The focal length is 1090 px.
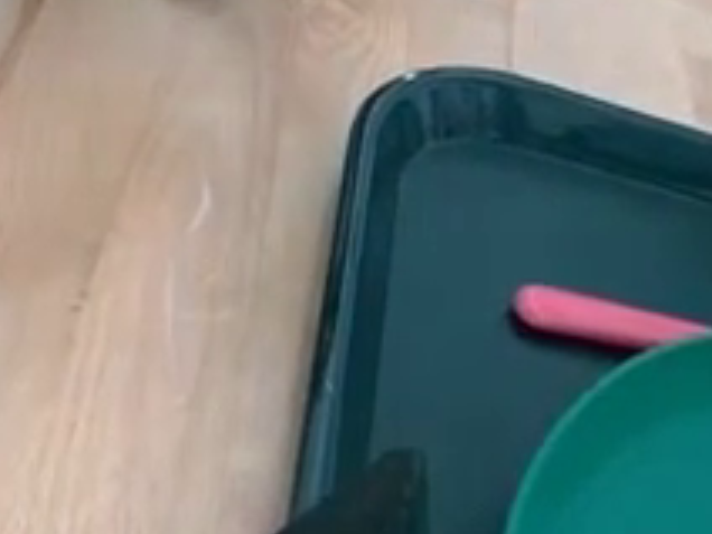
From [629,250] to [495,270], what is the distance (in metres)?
0.06

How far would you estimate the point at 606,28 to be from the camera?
0.53 m

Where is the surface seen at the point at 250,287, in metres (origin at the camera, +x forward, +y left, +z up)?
(0.341, 0.031, -0.006)

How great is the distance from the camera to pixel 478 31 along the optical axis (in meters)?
0.49

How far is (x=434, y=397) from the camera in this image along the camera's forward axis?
32.4 centimetres

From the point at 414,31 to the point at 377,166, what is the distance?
12.3 centimetres

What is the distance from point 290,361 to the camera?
1.060 ft

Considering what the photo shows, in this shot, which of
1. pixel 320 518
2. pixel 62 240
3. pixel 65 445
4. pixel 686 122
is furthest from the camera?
pixel 686 122

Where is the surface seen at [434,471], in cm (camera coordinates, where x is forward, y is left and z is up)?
(30.4, -2.3, -5.8)

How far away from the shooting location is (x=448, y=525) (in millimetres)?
291

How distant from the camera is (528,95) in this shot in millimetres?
425

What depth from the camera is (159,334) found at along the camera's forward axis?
319mm

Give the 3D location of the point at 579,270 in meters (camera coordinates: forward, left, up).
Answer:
(0.385, -0.081, -0.001)

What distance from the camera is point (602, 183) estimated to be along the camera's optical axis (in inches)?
16.91

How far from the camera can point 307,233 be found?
0.36 metres

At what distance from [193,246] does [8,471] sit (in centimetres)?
9.7

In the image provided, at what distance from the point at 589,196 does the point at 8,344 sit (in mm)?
222

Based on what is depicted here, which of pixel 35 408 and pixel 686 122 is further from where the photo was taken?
pixel 686 122

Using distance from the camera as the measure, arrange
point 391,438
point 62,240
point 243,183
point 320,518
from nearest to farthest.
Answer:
point 320,518, point 391,438, point 62,240, point 243,183

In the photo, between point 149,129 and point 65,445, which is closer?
point 65,445

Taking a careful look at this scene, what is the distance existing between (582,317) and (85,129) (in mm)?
175

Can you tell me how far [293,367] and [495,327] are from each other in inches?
2.79

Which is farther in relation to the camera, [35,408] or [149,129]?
[149,129]
